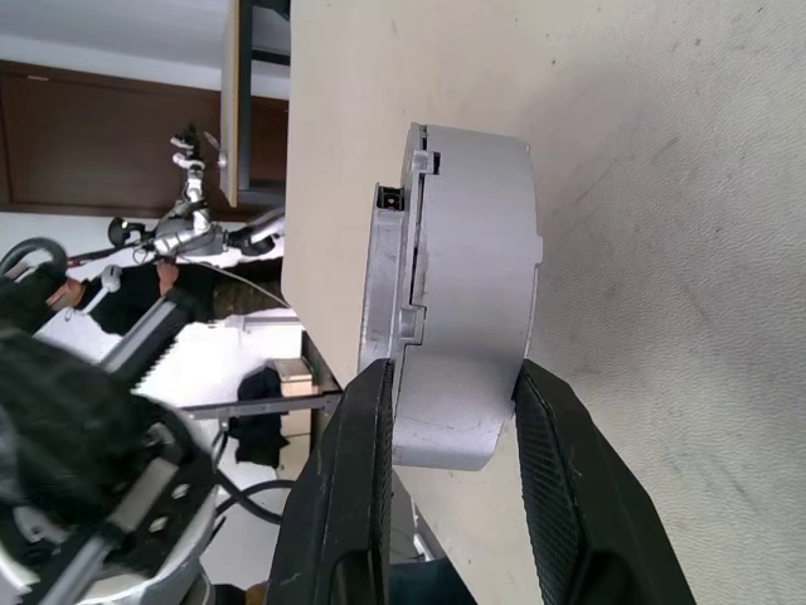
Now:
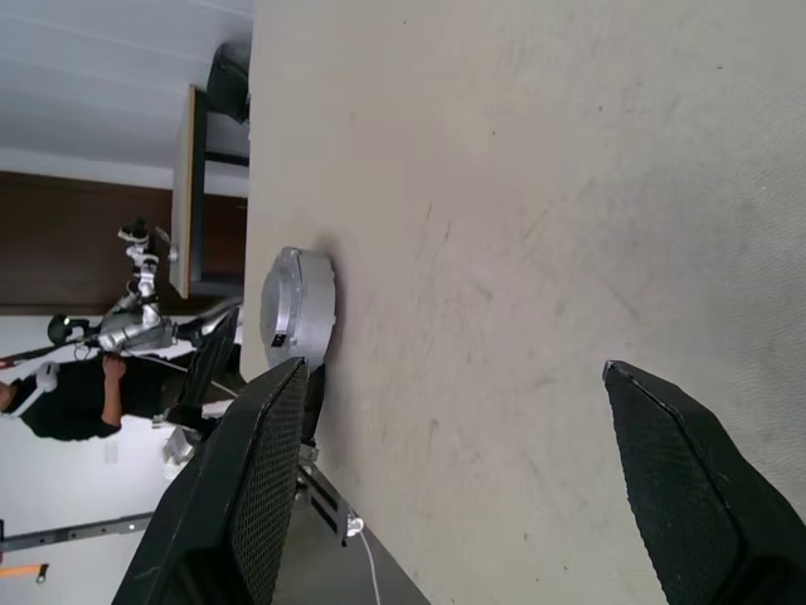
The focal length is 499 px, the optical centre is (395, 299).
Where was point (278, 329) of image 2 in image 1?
moved
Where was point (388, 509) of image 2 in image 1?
hidden
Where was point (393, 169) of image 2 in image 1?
[429, 73]
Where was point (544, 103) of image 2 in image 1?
out of view
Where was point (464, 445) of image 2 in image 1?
hidden
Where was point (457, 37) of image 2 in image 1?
out of view
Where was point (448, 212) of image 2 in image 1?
[484, 126]
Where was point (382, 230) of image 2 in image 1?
hidden
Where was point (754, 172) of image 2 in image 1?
out of view
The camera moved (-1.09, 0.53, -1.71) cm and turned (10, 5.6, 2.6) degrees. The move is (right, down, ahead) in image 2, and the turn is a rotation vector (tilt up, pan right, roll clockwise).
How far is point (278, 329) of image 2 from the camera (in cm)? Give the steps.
Match in image 1: it moved, so can't triangulate
Depth by eye ≈ 34.9 cm
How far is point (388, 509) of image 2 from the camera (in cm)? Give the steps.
Match in image 1: hidden, so can't triangulate
Depth by eye ≈ 27.3 cm
